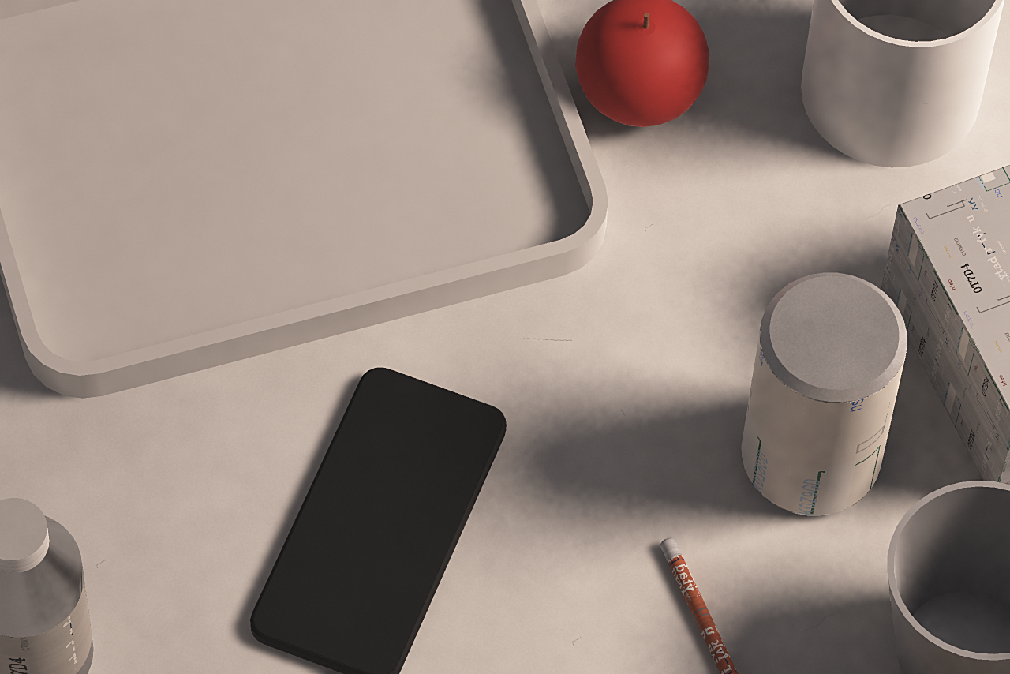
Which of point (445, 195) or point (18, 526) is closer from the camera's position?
point (18, 526)

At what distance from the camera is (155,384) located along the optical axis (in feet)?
6.80

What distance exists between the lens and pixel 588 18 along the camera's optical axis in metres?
2.18

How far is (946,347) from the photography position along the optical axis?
204.2 centimetres

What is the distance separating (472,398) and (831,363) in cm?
19.9

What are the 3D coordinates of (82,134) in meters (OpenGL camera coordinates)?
(-0.206, 0.098, -2.133)

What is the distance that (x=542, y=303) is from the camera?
2098mm

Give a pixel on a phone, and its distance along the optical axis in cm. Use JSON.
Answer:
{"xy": [379, 525], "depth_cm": 203.0}

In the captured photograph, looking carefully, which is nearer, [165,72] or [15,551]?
[15,551]

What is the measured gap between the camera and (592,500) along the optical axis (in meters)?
2.05

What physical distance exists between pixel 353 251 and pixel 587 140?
4.94 inches

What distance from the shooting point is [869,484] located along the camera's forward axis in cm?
204.2

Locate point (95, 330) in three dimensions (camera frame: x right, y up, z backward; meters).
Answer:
(-0.195, 0.003, -2.082)

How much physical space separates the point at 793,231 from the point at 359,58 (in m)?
0.23

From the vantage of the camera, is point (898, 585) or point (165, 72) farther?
point (165, 72)

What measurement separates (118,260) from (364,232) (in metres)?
0.12

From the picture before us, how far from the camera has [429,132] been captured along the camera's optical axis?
2.14 metres

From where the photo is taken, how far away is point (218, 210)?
211.5 centimetres
